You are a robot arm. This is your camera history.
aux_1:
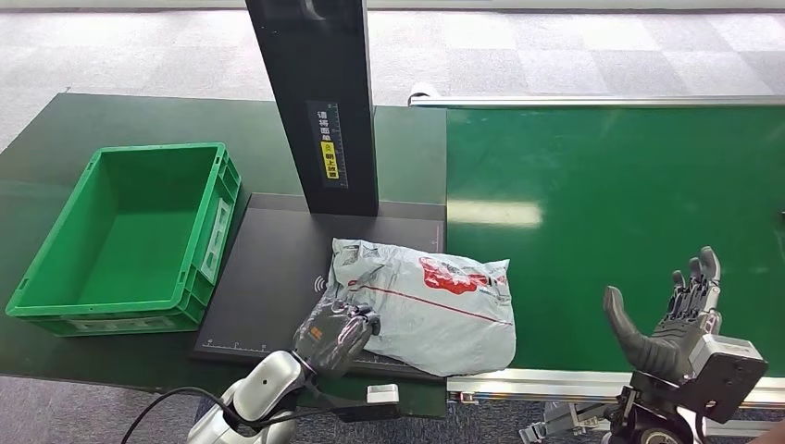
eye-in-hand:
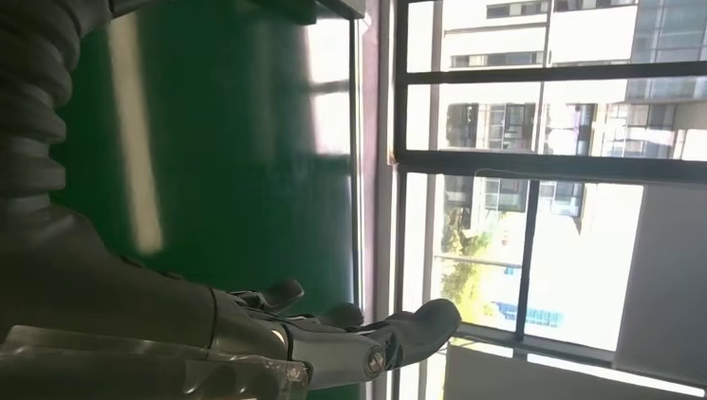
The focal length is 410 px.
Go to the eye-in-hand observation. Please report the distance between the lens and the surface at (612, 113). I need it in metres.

2.53

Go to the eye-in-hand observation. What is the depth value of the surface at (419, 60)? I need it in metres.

3.02

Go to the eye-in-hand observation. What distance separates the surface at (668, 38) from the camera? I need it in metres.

2.39

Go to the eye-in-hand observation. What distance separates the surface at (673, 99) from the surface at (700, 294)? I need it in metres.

1.11

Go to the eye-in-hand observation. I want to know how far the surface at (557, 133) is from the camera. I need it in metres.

2.67

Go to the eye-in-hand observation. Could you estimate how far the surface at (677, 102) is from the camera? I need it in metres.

2.39

